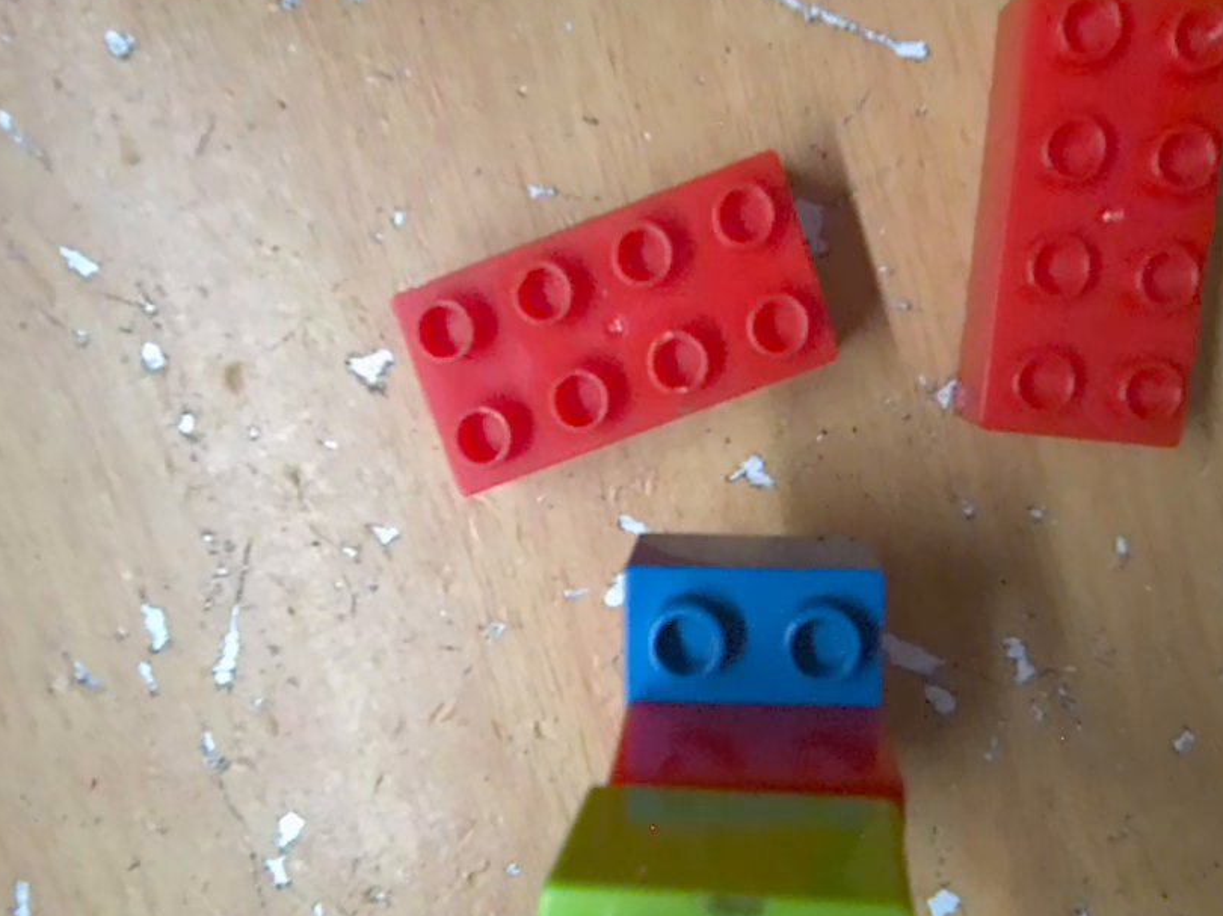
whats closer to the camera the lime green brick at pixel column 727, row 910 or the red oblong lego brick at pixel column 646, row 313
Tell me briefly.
That would be the lime green brick.

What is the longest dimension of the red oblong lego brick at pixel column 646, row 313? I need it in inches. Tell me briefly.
2.4 inches.

